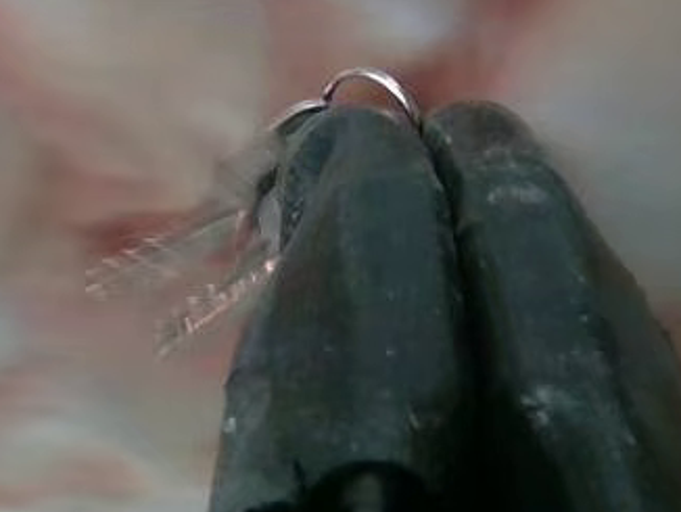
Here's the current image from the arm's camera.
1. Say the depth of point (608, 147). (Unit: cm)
10.8
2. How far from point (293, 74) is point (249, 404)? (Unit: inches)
2.9
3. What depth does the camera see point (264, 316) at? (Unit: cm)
6.5
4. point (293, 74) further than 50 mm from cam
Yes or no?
Yes
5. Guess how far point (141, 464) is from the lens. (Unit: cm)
21.3
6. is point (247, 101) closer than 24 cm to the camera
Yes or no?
Yes
